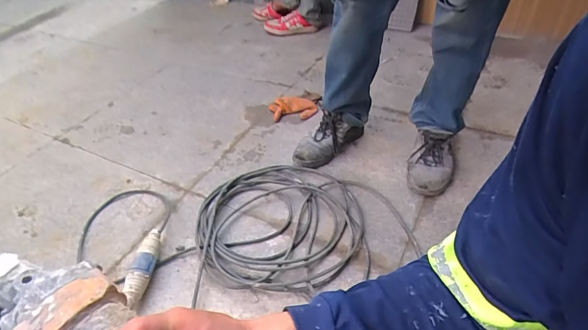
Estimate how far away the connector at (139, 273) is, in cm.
86.2
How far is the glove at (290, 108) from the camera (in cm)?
132.9
